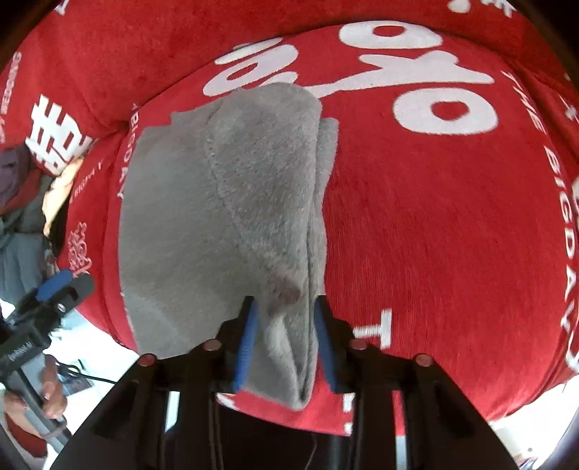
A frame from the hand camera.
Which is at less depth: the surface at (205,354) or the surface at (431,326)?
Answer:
Of the surface at (205,354) and the surface at (431,326), the lower depth value goes to the surface at (205,354).
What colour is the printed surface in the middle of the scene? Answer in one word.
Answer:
Red
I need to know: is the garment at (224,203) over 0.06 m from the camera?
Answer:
Yep.
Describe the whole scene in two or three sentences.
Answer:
A folded grey cloth lies on a large red fabric surface printed with white lettering and shapes. Black gripper jaws with blue tips reach in from the bottom, and a hand and another black device with a blue tip are visible at the lower left. Some darker fabric is piled at the left edge.
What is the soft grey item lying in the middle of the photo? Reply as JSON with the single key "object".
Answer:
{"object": "folded piece of cloth"}
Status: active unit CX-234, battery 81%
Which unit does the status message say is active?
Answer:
Unit CX-234
